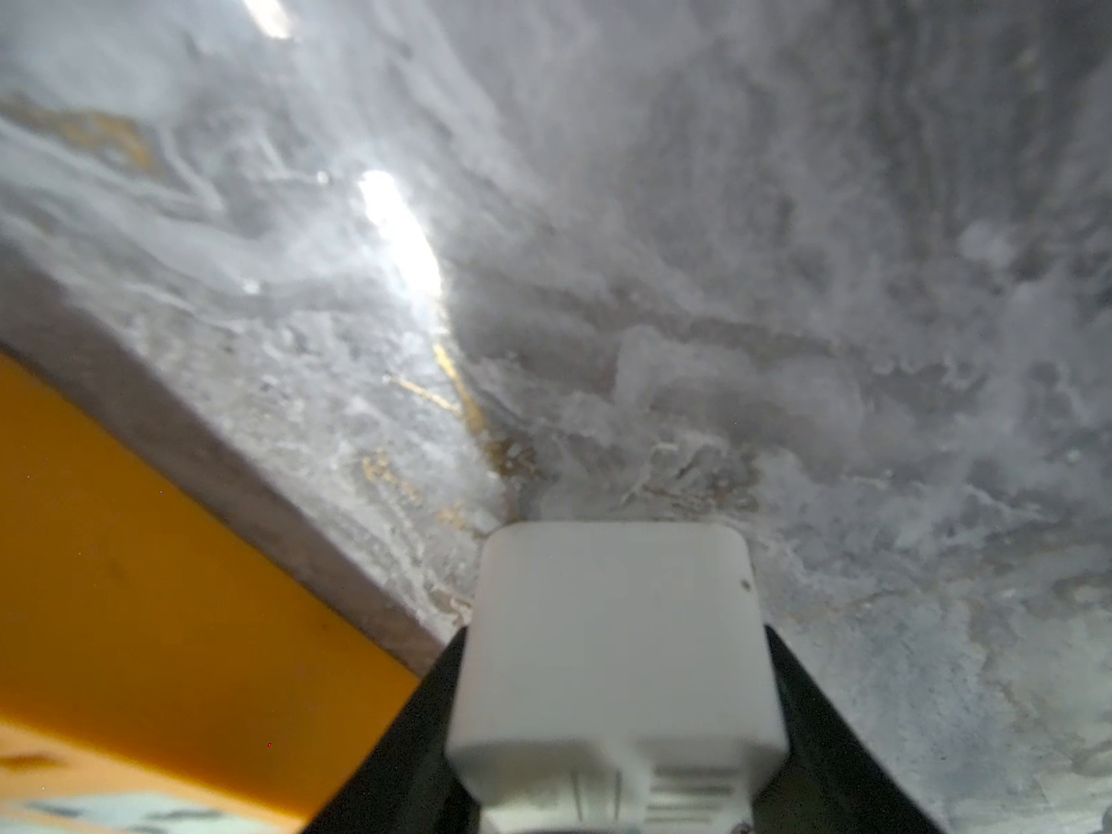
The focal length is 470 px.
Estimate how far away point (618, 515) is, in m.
0.080
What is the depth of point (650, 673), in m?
0.066
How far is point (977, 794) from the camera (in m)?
0.202
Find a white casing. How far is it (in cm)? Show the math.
Location: (620, 725)
Edge pixels: (459, 677), (773, 677)
Span in pixels = 773 − 459 = 314 px
True span ≈ 4.6 cm
Distance from the camera = focal length × true span / span in pixels = 470 × 4.6 / 314 = 6.9 cm
